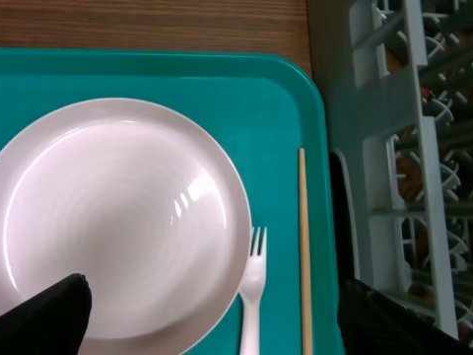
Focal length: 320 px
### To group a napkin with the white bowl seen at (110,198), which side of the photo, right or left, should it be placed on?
left

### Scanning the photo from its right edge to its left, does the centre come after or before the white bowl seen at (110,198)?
before

